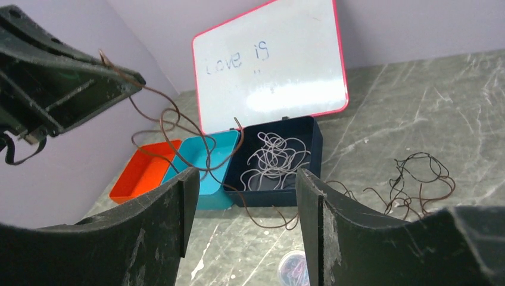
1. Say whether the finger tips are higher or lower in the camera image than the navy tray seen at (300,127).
lower
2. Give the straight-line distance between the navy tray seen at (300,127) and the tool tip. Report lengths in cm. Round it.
approx 45 cm
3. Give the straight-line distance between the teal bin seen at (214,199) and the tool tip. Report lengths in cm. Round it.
approx 41 cm
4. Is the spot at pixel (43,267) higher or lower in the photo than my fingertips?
lower
